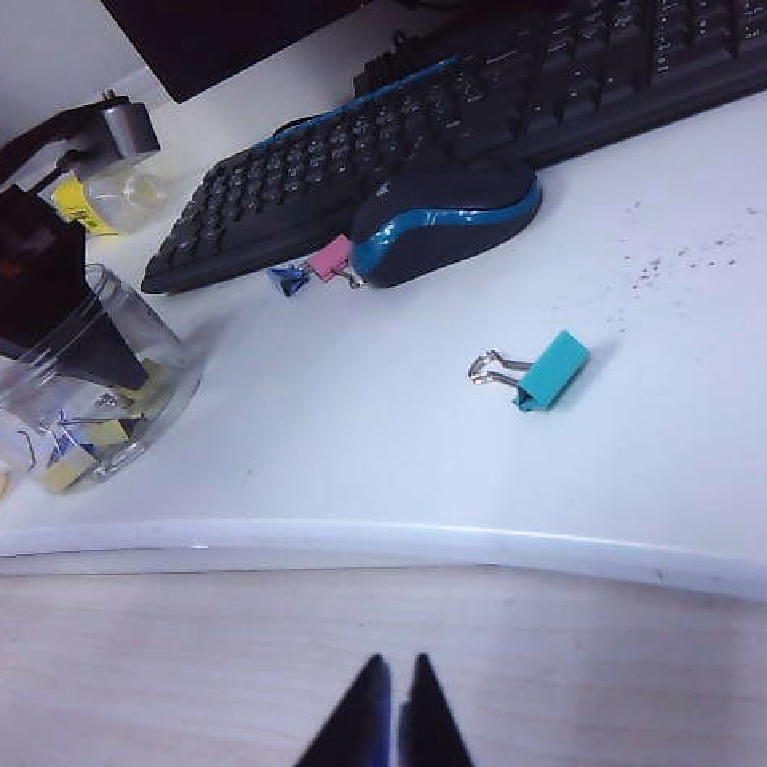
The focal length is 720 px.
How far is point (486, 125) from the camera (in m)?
0.383
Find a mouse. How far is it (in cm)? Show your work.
Location: (433, 216)
Endpoints: (353, 246), (535, 176)
Size in the image = √((535 - 353)² + (246 - 176)²) = 195 px
Physical size ≈ 9.1 cm
Distance from the camera = focal length · physical size / size in the image = 720 · 9.1 / 195 = 33.6 cm
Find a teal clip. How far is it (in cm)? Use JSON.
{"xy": [564, 358], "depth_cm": 23.4}
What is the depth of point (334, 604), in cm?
29.7
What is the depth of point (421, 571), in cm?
28.1
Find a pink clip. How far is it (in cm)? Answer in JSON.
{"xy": [329, 259], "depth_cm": 40.3}
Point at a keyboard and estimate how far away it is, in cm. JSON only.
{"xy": [568, 79], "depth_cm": 37.4}
